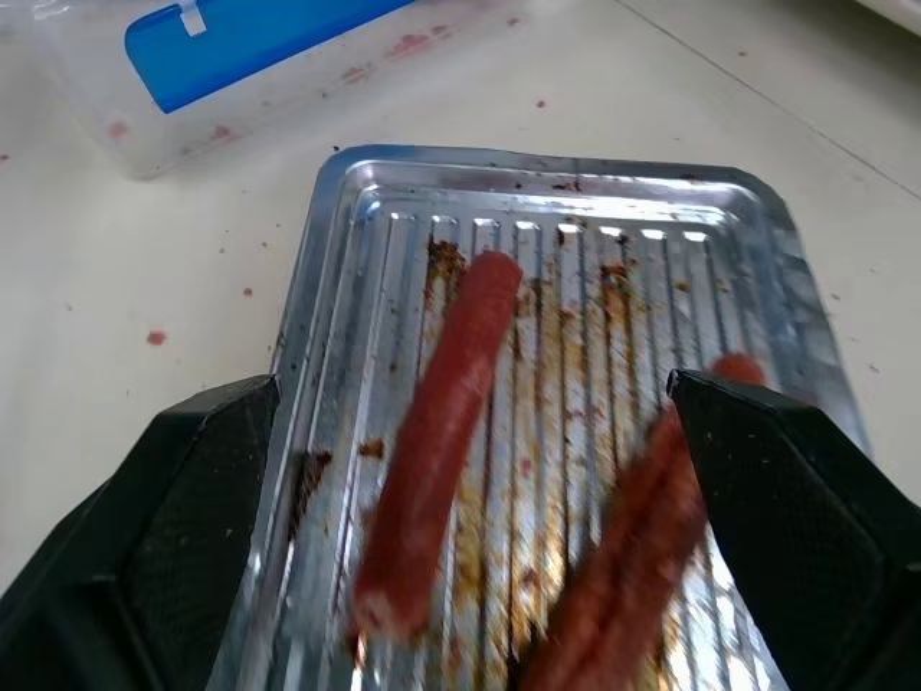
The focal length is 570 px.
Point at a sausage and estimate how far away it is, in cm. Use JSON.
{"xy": [397, 567], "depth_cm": 11.4}
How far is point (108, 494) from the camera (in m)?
0.060
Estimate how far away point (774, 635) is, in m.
0.070
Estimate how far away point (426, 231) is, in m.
0.178
